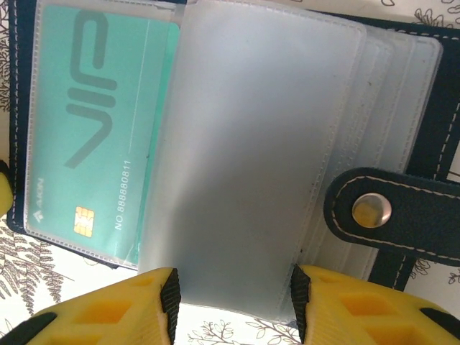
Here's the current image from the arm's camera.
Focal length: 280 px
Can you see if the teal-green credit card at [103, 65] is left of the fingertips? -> Yes.
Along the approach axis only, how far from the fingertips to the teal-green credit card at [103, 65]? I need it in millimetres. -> About 35 millimetres.
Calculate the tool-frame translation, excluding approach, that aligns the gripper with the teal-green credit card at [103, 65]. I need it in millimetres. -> 46 millimetres left, 65 millimetres up.
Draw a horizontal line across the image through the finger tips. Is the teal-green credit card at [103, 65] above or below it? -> Above.
